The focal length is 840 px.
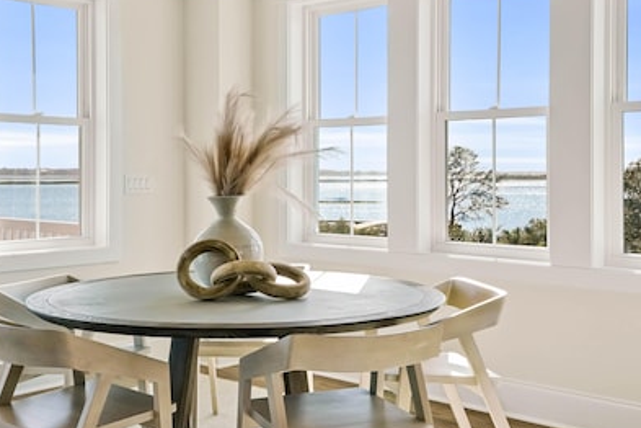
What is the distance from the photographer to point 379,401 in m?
2.76

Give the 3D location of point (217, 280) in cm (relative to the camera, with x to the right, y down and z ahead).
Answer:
(-36, 23, 292)

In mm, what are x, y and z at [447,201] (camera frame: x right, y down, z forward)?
(707, -69, 4755)

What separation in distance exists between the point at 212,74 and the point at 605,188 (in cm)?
247

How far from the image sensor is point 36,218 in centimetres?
483

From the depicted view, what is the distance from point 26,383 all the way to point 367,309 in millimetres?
2621

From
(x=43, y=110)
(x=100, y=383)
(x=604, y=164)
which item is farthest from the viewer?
(x=43, y=110)

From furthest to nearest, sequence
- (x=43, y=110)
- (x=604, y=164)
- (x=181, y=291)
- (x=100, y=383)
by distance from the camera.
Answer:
(x=43, y=110) → (x=604, y=164) → (x=181, y=291) → (x=100, y=383)

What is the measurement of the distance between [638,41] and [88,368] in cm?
295

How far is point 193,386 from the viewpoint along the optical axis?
297 centimetres

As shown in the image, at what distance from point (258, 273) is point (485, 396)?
97 cm

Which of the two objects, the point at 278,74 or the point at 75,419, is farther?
the point at 278,74

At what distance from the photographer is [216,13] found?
524cm

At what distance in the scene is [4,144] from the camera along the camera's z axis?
464 cm

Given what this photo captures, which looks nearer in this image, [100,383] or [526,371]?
[100,383]

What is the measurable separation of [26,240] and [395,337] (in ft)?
9.99

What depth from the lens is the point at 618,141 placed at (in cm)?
407

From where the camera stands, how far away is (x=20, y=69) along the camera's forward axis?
15.4 feet

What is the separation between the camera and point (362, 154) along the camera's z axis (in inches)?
203

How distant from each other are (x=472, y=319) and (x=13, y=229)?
2.88 metres

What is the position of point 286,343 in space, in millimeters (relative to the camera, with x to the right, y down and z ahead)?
(-95, 358, 2336)

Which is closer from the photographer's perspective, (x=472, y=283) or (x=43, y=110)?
(x=472, y=283)

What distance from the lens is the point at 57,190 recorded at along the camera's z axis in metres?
4.94
